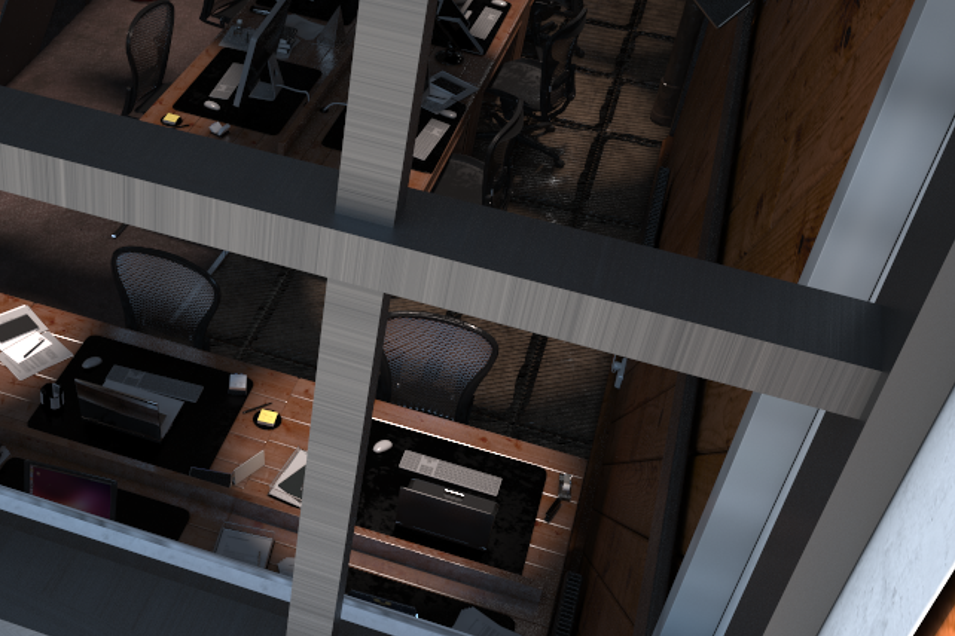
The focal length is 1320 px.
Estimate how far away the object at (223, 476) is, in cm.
565.6
